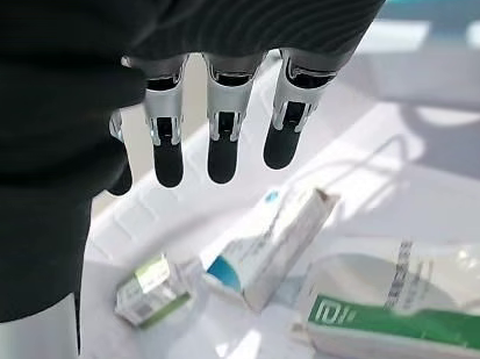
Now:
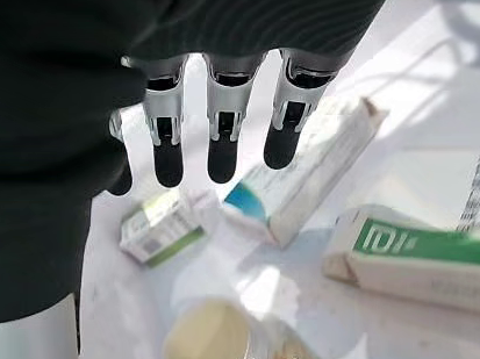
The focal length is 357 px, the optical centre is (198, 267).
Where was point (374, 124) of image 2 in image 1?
[327, 208]
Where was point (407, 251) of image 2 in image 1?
[348, 323]
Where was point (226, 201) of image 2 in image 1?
[208, 272]
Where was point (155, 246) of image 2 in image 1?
[146, 311]
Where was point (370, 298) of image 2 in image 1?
out of view
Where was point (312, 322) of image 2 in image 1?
out of view
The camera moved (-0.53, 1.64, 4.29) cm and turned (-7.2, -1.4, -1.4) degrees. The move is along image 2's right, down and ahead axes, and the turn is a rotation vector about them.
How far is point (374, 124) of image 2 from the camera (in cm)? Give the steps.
Match in image 1: (327, 208)
Lens distortion: small
Without the rotation = (327, 208) rotated by (7.2, 1.4, 1.4) degrees = (343, 163)
Disparity in y = 163 - 124 = 39 px
Pixels from centre = 163 - 267 = -104 px
Depth = (focal length * move down - pixels from centre * move ahead) / disparity = (357 * 1.64 - (-104) * 4.29) / 39 = (585.48 - (-446.16)) / 39 = 1031.64 / 39 = 26.5 cm
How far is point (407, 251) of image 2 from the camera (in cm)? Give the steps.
Match in image 1: (348, 323)
Lens distortion: small
Without the rotation = (348, 323) rotated by (7.2, 1.4, 1.4) degrees = (356, 282)
Disparity in x = 356 - 407 = -51 px
Pixels from centre = 356 - 198 = 158 px
Depth = (focal length * move right - pixels from centre * move ahead) / disparity = (357 * (-0.53) - 158 * 4.29) / (-51) = (-189.21 - 677.82) / (-51) = -867.03 / (-51) = 17.0 cm
